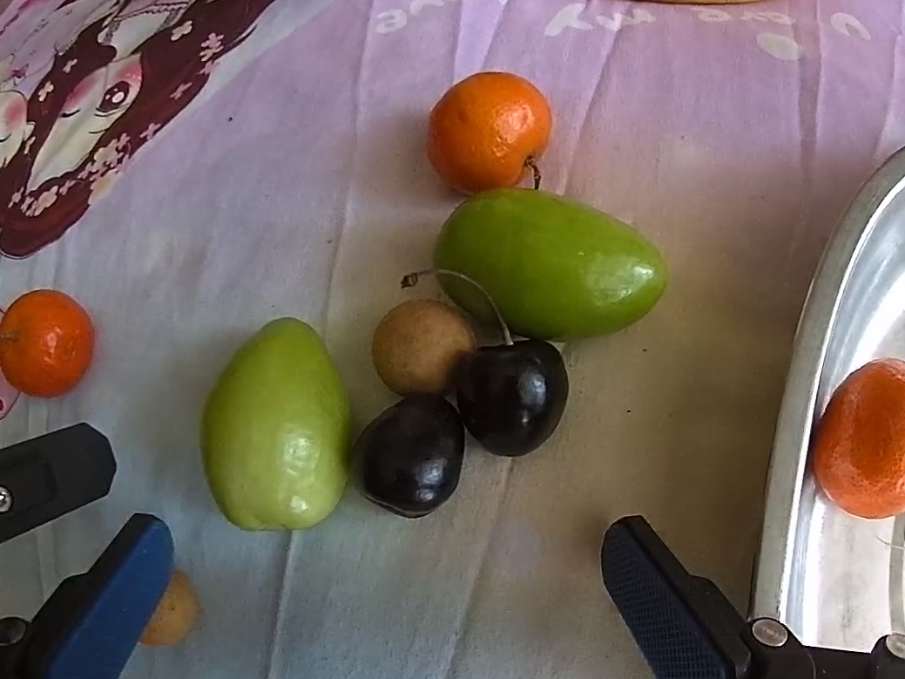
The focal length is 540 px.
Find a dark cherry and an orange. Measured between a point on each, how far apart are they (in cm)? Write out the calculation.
Dark cherry: pixel (408, 455), depth ~ 11.4 cm
Orange: pixel (491, 125), depth ~ 12.5 cm
Gap in the image plane ~ 8.3 cm
Depth gap = 12.5 - 11.4 = 1.1 cm
Straight-line distance = sqrt(gap in the image plane**2 + depth gap**2) = sqrt(8.3**2 + 1.1**2) = 8.4 cm
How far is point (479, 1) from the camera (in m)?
0.169
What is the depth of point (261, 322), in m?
0.157
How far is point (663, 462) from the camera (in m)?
0.113
